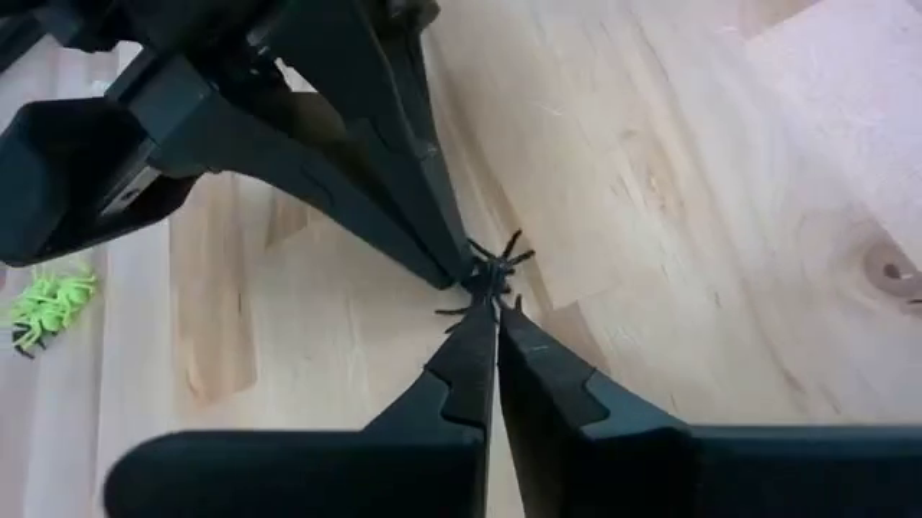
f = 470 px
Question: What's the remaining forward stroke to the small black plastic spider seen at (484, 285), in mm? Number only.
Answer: 24

